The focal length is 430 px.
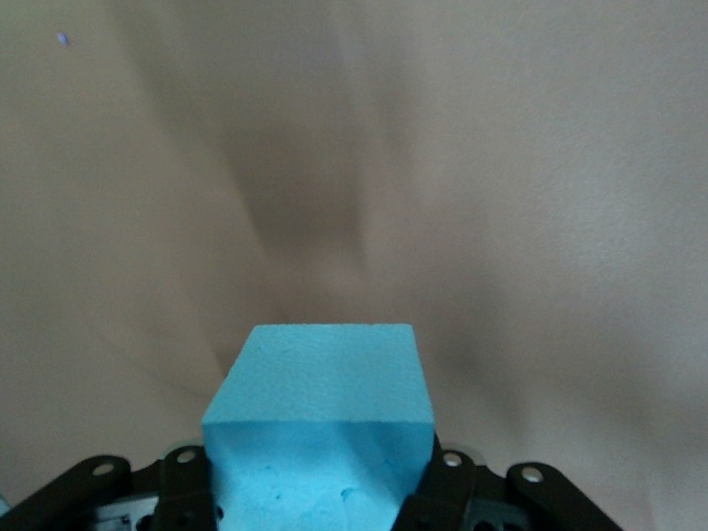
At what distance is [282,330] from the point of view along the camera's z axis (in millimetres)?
151

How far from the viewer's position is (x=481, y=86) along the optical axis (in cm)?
20.5

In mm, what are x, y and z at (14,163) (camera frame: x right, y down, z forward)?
(-226, -71, 280)

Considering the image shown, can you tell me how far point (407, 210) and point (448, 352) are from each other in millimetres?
97

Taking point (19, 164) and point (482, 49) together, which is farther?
point (19, 164)

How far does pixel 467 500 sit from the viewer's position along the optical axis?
0.323ft

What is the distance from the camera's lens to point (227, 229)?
0.269 meters

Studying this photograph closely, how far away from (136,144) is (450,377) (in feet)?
0.804

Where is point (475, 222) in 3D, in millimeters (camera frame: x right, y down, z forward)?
(64, -26, 235)

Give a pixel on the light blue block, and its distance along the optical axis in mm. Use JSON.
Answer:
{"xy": [322, 410], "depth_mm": 106}

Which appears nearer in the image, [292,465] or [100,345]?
[292,465]

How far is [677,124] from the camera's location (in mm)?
195

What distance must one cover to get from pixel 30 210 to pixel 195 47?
176mm

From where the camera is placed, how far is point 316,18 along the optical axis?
0.207 m

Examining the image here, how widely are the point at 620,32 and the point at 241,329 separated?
0.886 feet

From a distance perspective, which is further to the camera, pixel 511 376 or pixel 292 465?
pixel 511 376

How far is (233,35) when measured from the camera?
218 millimetres

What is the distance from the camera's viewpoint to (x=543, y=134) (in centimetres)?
20.8
